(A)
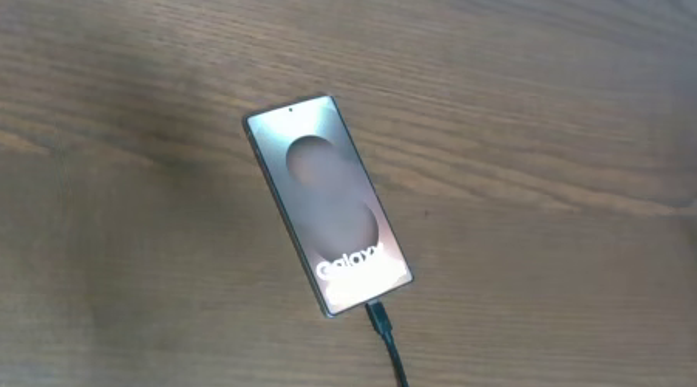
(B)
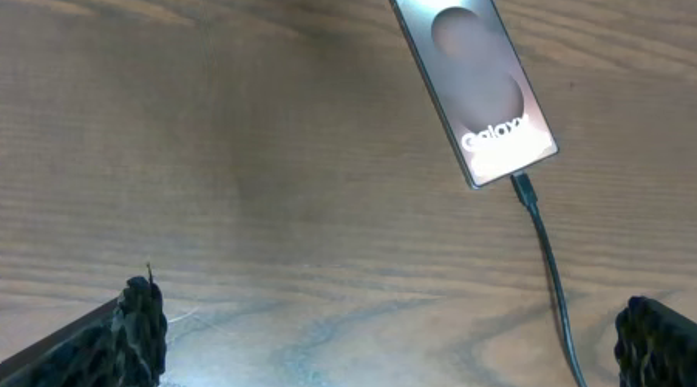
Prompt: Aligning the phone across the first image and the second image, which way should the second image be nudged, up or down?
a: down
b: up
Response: a

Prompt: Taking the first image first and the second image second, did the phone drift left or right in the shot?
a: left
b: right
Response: b

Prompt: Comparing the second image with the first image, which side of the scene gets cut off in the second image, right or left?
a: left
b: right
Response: b

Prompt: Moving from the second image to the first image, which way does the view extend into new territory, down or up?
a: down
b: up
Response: b

